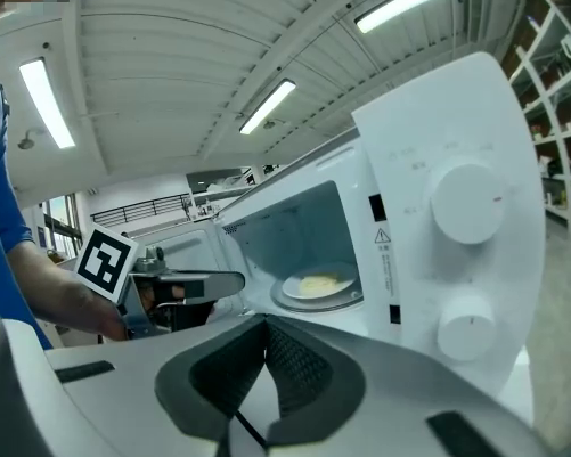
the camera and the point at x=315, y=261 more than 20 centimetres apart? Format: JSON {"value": true}
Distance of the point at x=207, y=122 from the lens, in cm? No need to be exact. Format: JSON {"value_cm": 245}
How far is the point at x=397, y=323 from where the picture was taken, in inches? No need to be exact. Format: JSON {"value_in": 6}
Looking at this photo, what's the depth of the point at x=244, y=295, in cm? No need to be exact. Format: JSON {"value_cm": 37}
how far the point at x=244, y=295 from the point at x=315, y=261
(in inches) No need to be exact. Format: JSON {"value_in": 9}
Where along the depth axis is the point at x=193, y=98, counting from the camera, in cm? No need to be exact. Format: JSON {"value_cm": 181}
